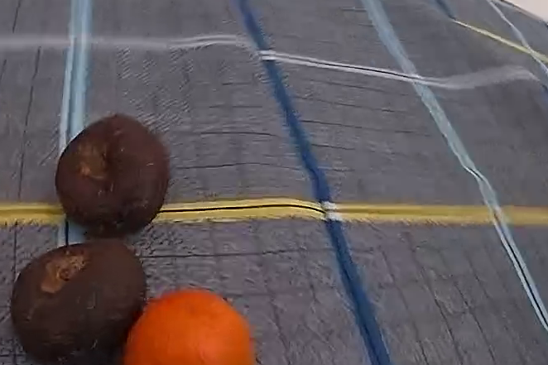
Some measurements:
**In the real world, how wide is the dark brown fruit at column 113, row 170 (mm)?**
41 millimetres

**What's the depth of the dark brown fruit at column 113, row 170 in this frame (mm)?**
166 millimetres

